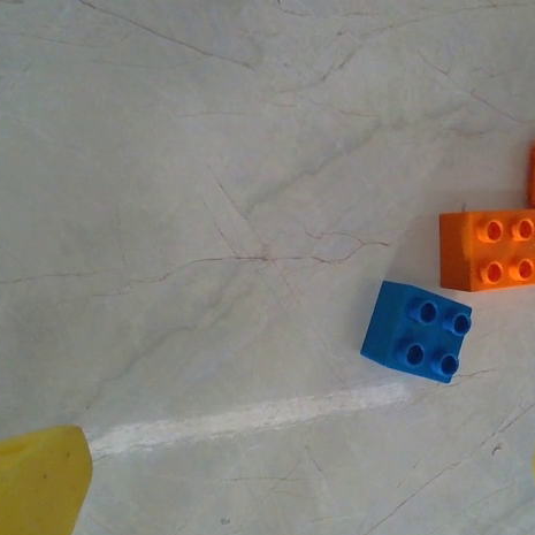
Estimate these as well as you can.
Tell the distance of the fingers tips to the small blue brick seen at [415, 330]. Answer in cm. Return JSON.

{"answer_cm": 9}

